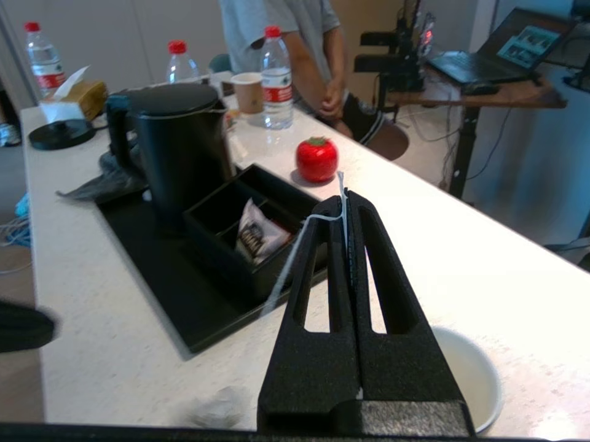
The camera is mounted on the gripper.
Q: How far from the camera would you say the tray seen at (162, 282) is? Use inches. No need to be exact.
A: roughly 20 in
Q: closer one? the point at (144, 413) / the kettle seen at (180, 148)
A: the point at (144, 413)
Q: In this image, is the point at (99, 186) over 19 in away from the camera? (Y/N)
A: Y
Q: please estimate depth for the point at (192, 288)
Use inches. No need to be exact.
A: roughly 20 in
Q: When you look at this picture and think about how far things are from the camera, which would you say is nearer, the cup seen at (469, 374) or the point at (499, 339)?
A: the cup seen at (469, 374)
Q: how far away is the tray seen at (162, 282) from the kettle seen at (180, 148)
Use inches. No need to be exact.
A: roughly 7 in
